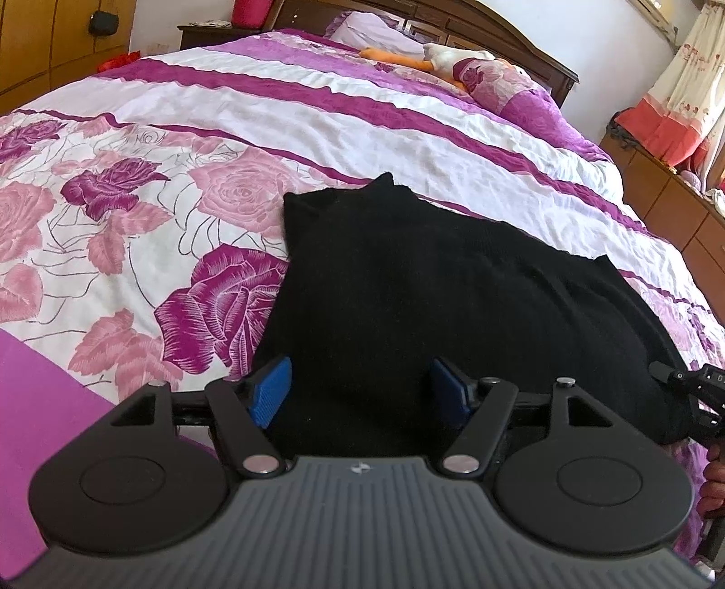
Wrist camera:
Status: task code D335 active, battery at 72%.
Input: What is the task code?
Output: The task code is D335.
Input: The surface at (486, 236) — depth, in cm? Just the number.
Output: 29.8
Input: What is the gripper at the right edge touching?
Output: It is touching the edge of a black cloth item.
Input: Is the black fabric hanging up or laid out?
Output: It is laid out on the bed.
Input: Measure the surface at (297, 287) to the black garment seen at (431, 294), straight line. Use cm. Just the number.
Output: 8.5
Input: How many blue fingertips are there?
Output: There are two blue fingertips.
